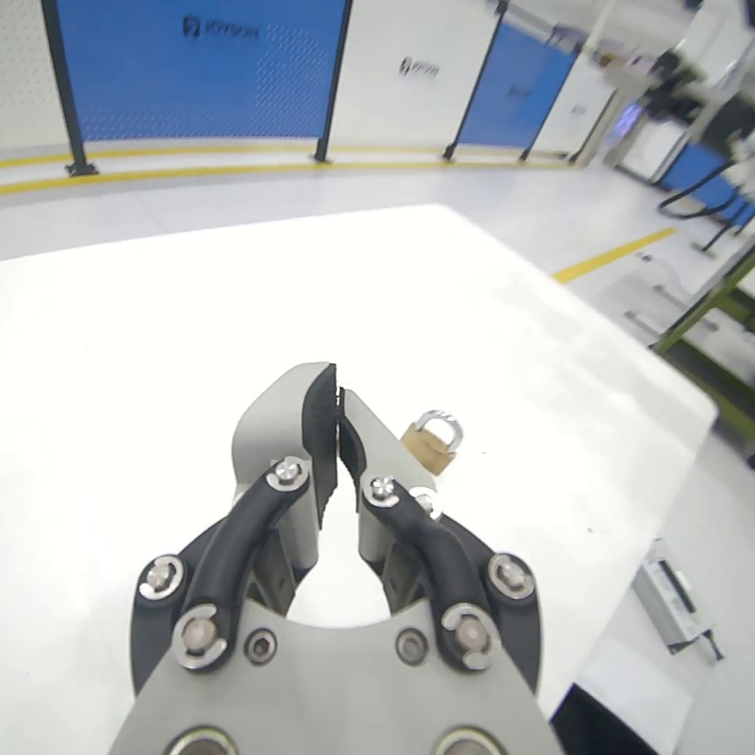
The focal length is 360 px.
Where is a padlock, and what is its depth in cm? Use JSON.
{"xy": [427, 445], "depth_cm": 29.4}
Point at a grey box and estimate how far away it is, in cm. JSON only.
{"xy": [672, 605], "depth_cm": 87.3}
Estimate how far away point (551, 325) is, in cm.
51.8
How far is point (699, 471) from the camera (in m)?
1.357
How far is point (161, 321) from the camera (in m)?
0.349
